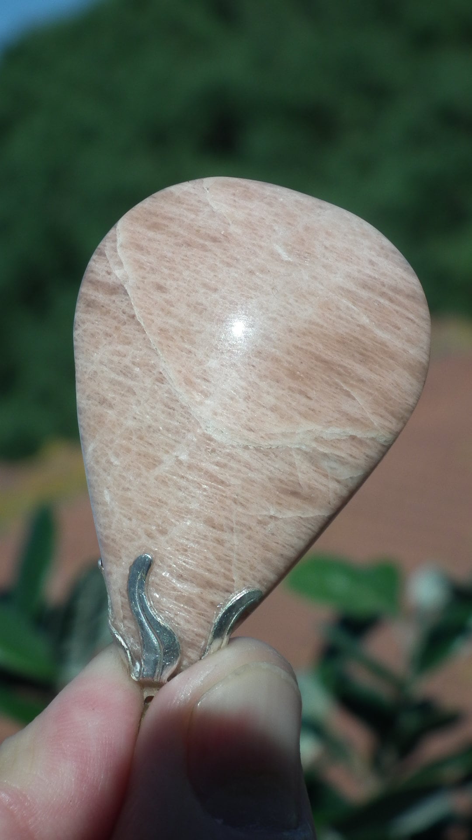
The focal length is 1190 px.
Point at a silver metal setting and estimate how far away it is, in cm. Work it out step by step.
Position in the image: (162, 633)
Edges: (113, 635), (261, 600)
Size in pixels = sqrt((261 - 113)^2 + (635 - 600)^2) = 152 px
Actual size: about 1.6 cm
Depth = focal length * actual size / size in pixels = 1190 * 1.6 / 152 = 12.5 cm
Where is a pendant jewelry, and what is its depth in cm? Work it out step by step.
Position in the image: (234, 400)
Edges: (145, 691), (296, 195)
Size in pixels = sqrt((296 - 145)^2 + (691 - 195)^2) = 518 px
Actual size: about 5.5 cm
Depth = focal length * actual size / size in pixels = 1190 * 5.5 / 518 = 12.6 cm
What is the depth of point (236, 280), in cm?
12.8
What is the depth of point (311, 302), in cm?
12.7
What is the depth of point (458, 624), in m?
0.18
